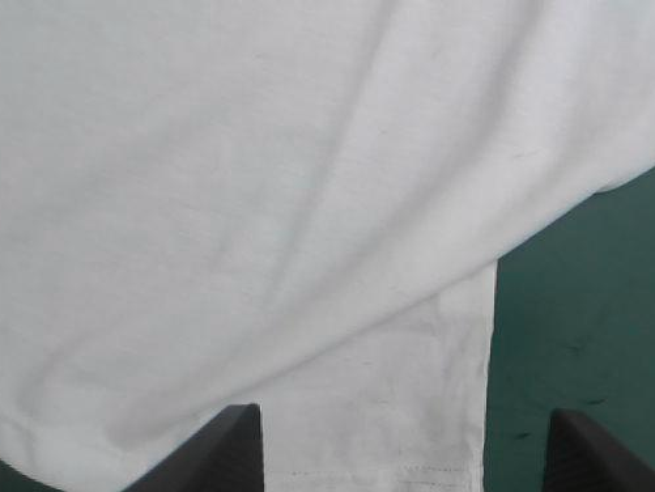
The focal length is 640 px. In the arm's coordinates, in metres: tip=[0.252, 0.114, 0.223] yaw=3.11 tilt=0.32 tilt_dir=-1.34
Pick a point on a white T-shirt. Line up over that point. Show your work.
White T-shirt: at (249, 202)
Where the gripper would land: (427, 349)
Error right in the image ≈ -0.073 m
Error up in the image ≈ 0.056 m
Image right, in the arm's axes = (cos(yaw), sin(yaw)) = (cos(3.11), sin(3.11)) = (-1.000, 0.032)
Image up, in the arm's axes = (-sin(yaw), cos(yaw)) = (-0.032, -1.000)
Move = error right × image right + error up × image up = -0.073 × (-1.000, 0.032) + 0.056 × (-0.032, -1.000) = (0.071, -0.058) m
Goal = tip + move = (0.252, 0.114) + (0.071, -0.058) = (0.323, 0.056) m
Length of the move = √(0.071² + (-0.058)²) = 0.092 m
Lined up before moving (within 0.02 m)? 0.092 ≥ 0.02, so no
